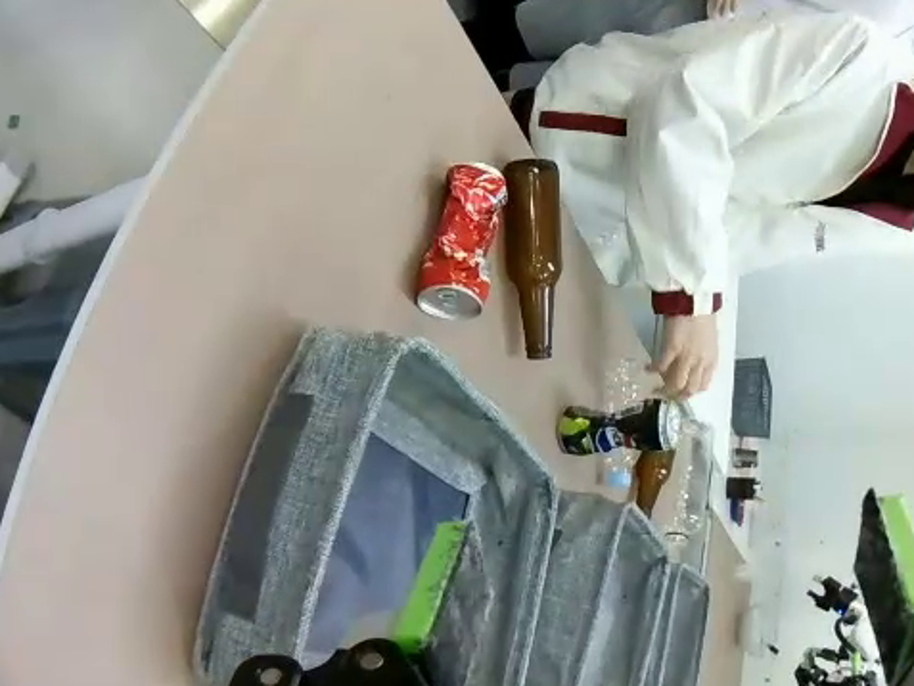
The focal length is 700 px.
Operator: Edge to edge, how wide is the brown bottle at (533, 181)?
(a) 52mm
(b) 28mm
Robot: (a)
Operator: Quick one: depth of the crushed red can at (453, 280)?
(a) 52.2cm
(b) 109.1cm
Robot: (a)
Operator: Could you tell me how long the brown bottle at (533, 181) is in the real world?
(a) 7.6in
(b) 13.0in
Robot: (a)
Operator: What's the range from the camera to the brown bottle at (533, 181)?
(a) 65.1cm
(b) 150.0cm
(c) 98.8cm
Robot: (a)
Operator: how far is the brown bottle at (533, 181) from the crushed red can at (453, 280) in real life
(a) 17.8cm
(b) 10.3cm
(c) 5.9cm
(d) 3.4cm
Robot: (a)
